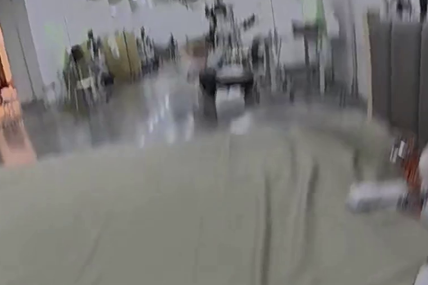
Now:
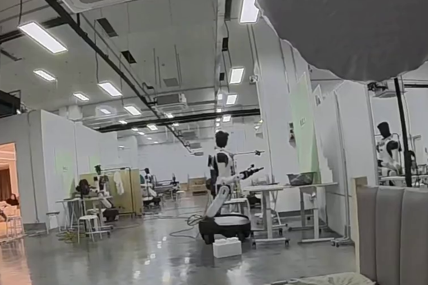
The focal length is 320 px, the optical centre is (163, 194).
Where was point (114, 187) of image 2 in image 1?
[108, 51]
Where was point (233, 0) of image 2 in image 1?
out of view
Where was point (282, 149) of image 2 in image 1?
[284, 0]
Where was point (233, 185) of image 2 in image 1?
[233, 36]
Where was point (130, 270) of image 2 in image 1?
[133, 131]
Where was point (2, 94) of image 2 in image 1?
out of view
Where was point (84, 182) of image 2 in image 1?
[77, 49]
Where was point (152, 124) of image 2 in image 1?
out of view
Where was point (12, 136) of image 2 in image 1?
out of view
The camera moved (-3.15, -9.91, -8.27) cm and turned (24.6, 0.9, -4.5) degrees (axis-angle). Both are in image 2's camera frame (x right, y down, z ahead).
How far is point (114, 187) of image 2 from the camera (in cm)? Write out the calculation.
In image 1: (108, 51)
Lens distortion: too large to triangulate
Depth by eye ≈ 733.4 cm
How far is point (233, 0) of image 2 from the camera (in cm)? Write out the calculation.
In image 1: out of view, so can't triangulate
Depth by eye ≈ 594.5 cm
